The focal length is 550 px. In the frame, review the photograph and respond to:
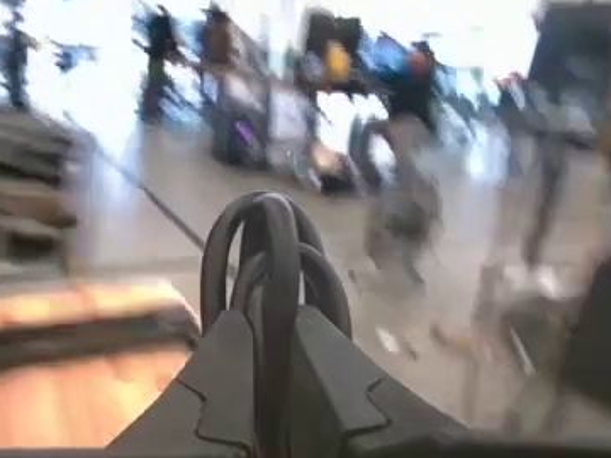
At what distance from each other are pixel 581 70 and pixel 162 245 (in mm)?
2284

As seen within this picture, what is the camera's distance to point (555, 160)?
3125 millimetres

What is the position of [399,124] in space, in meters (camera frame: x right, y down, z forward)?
(0.694, -0.800, 4.437)

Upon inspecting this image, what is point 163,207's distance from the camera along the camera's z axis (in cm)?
391.3

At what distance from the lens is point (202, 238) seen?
3.482 metres

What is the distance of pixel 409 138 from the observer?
436.8 cm

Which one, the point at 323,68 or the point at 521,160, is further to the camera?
the point at 521,160

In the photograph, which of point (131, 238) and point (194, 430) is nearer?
point (194, 430)

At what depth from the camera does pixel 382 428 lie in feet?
0.211

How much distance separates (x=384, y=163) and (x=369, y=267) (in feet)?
5.129

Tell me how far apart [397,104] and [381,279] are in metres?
2.042

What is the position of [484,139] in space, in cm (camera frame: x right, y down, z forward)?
(156.1, -79.5, 529.2)

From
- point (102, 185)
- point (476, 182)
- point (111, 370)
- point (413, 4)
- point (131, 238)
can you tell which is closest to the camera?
point (111, 370)

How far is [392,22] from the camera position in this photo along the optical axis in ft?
16.585

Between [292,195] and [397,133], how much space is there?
0.933 metres

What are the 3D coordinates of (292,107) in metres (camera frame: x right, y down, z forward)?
(-0.135, -1.079, 4.982)

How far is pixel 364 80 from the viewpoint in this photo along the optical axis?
4.687 metres

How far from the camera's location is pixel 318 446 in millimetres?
72

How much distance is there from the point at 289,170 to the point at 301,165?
0.439ft

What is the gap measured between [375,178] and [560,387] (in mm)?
2821

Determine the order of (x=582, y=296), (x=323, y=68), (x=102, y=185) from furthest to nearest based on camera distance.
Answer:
1. (x=323, y=68)
2. (x=102, y=185)
3. (x=582, y=296)

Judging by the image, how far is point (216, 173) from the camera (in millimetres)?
4985

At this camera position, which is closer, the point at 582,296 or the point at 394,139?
the point at 582,296
